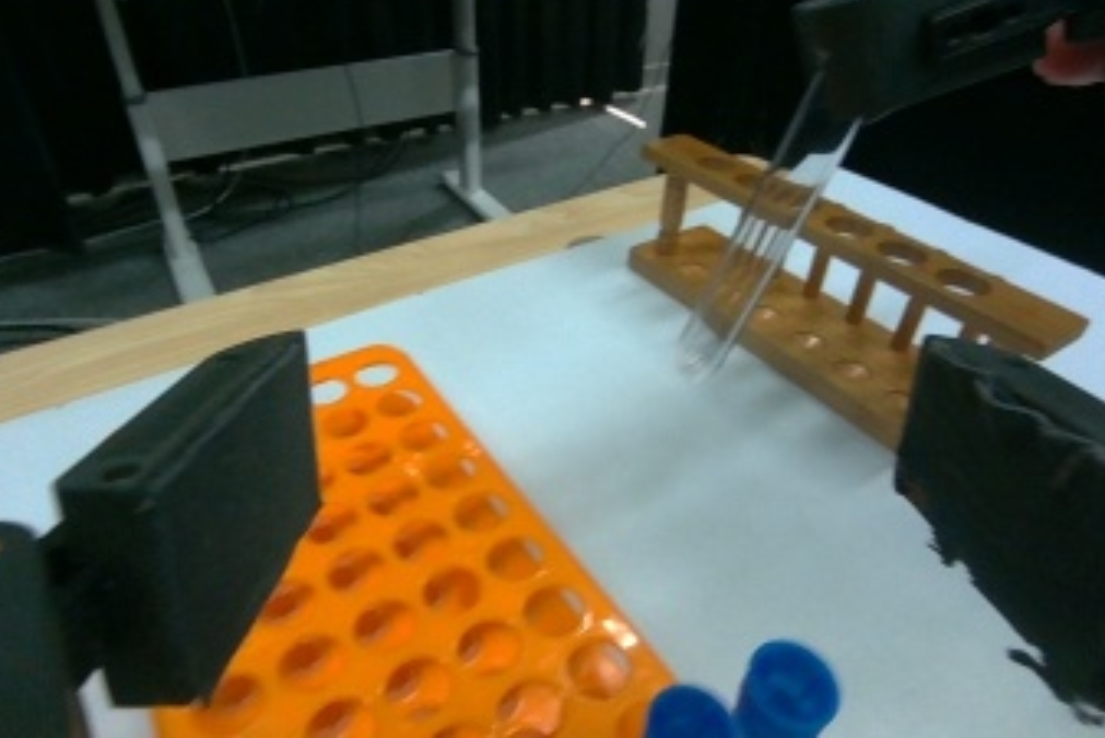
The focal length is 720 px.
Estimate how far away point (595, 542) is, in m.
0.29
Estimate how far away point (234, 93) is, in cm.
155.1
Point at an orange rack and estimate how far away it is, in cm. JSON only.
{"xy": [441, 631], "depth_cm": 20.7}
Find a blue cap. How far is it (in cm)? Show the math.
Pixel: (788, 693)
Edges: (742, 688), (837, 688)
Size in pixels = 837 - 742 = 95 px
True size ≈ 1.7 cm
Distance = focal length · true size / size in pixels = 720 · 1.7 / 95 = 12.9 cm
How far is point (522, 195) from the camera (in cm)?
206.1
